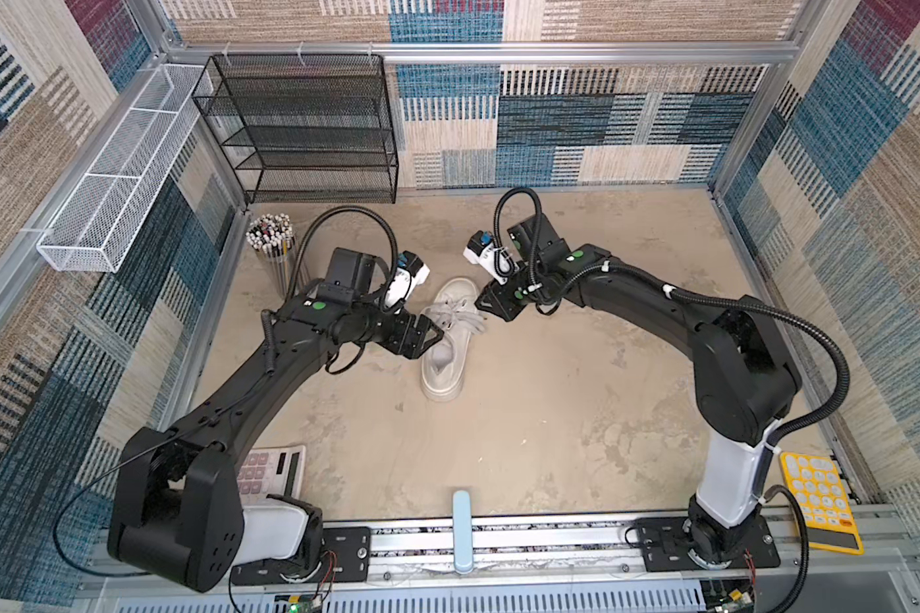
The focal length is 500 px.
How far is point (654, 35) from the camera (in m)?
0.965
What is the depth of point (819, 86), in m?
0.917
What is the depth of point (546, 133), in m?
1.147
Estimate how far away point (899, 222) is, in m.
0.754
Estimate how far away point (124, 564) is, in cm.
43.1
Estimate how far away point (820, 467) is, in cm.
81.8
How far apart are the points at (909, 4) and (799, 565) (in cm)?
82.8
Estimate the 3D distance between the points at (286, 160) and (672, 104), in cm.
88.6
